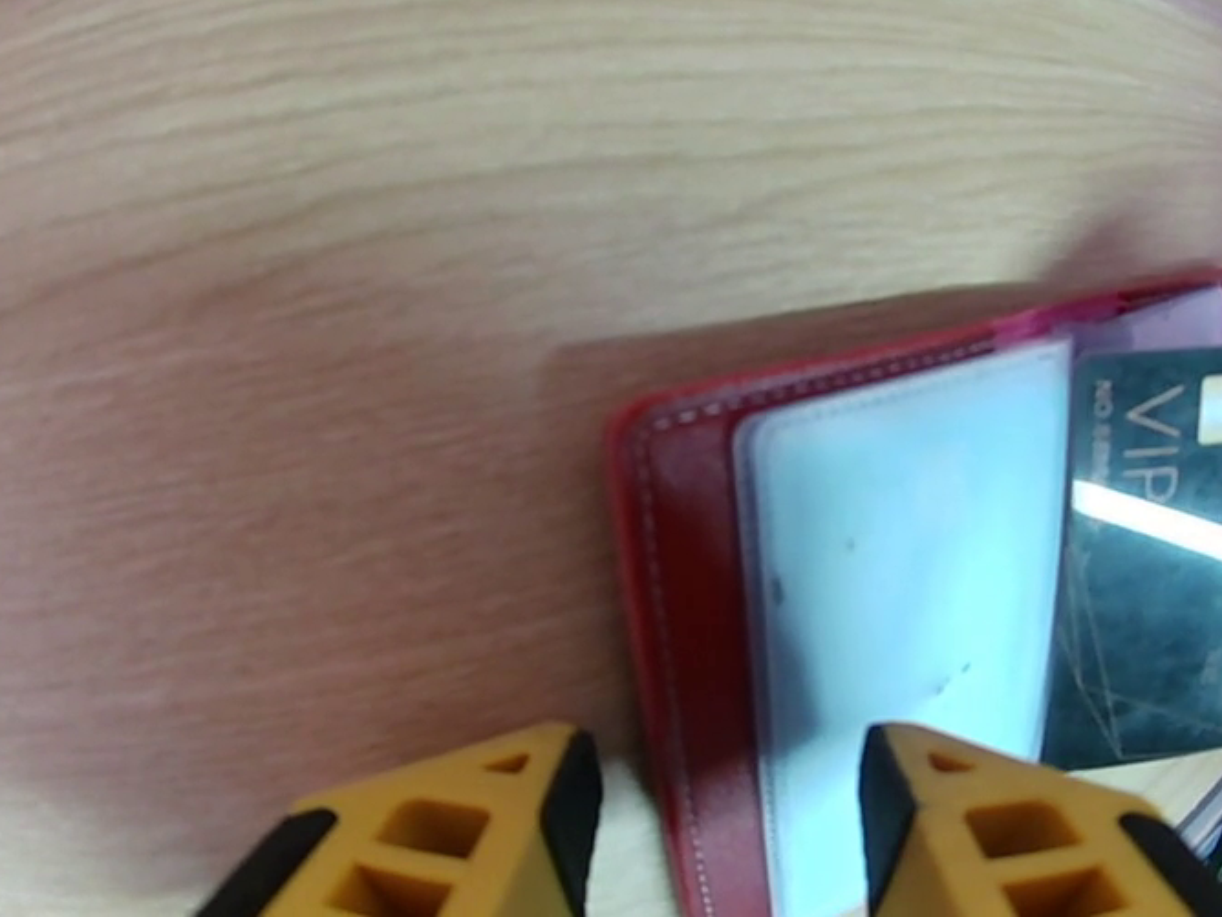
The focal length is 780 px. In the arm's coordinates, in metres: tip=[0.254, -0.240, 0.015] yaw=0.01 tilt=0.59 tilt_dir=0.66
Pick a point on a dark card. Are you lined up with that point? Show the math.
Dark card: at (1193, 537)
Spot straight below the gripper: (722, 744)
Gap right in the picture ≈ 0.080 m
Gap up in the picture ≈ 0.018 m
Picture right, in the arm's axes = (cos(yaw), sin(yaw)) = (cos(0.01), sin(0.01)) = (1.000, 0.010)
Picture up, in the arm's axes = (-sin(yaw), cos(yaw)) = (-0.010, 1.000)
Move = gap right × picture right + gap up × picture up = 0.080 × (1.000, 0.010) + 0.018 × (-0.010, 1.000) = (0.080, 0.019) m
New position = tip + move = (0.254, -0.240) + (0.080, 0.019) = (0.334, -0.221) m
Distance to move = √(0.080² + 0.019²) = 0.082 m
Lined up (within 0.02 m)? 0.082 ≥ 0.02, so no
